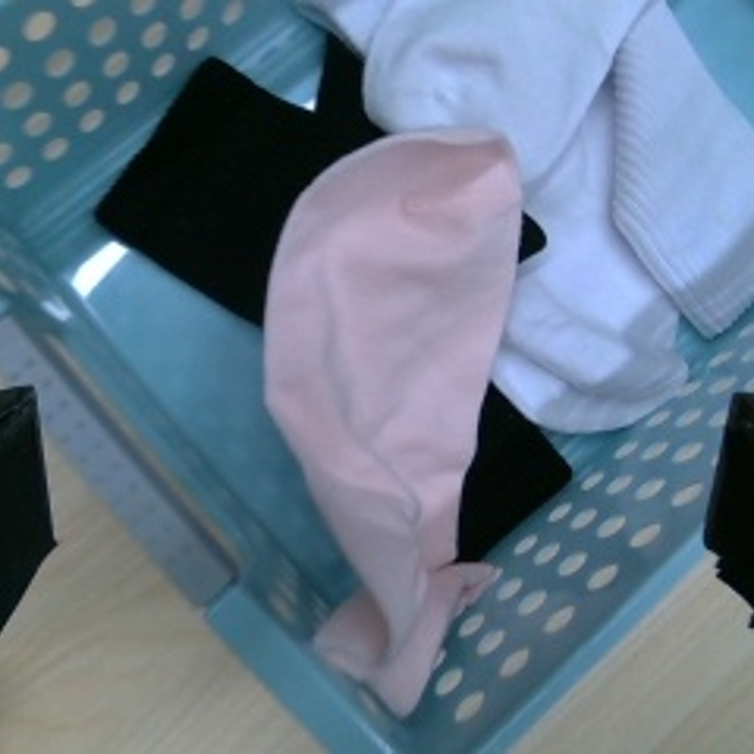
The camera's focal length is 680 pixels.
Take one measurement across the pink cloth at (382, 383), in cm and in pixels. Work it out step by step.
Real size ≈ 14.2 cm
Endpoints: (359, 677), (403, 135)
Size in pixels = √((403 - 359)² + (677 - 135)²) = 544 px
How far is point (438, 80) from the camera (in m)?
0.221
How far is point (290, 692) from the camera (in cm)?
14.7
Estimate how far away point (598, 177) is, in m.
0.243
